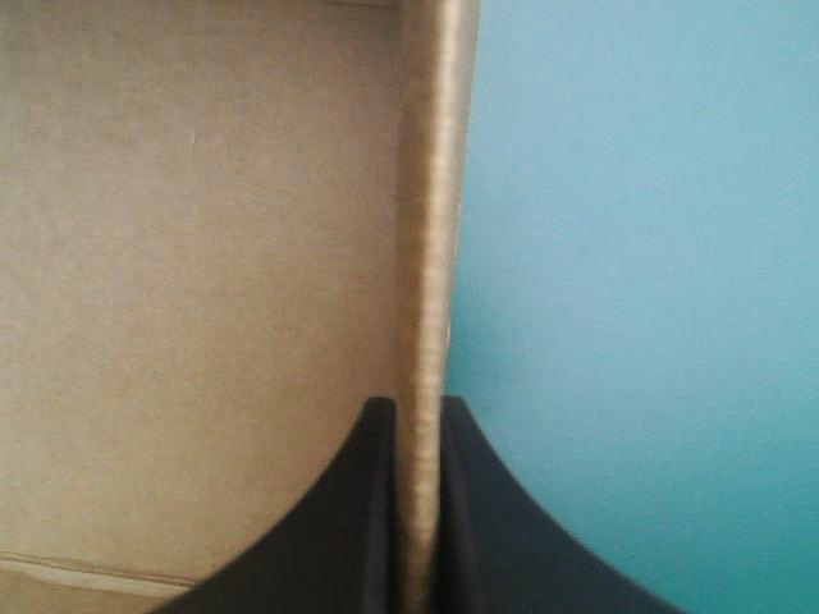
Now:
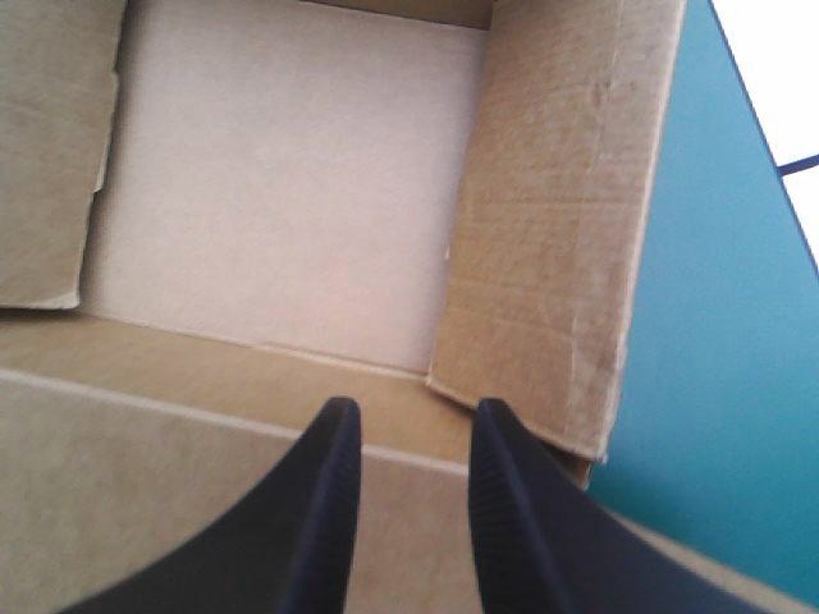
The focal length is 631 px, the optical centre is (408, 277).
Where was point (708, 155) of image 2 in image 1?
out of view
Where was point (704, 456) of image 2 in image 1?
out of view
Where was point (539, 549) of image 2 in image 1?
on the gripper
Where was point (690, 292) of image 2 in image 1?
out of view
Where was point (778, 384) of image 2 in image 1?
out of view
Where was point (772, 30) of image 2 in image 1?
out of view
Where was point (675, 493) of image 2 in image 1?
out of view
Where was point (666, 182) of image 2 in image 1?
out of view
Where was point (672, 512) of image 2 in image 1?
out of view
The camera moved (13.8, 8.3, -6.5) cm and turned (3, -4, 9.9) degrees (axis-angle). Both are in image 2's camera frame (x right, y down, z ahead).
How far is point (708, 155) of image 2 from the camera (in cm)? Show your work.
Same point in image 1: out of view, so can't triangulate
Depth ≈ 30.6 cm
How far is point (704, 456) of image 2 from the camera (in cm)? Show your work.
Same point in image 1: out of view, so can't triangulate
Depth ≈ 30.1 cm
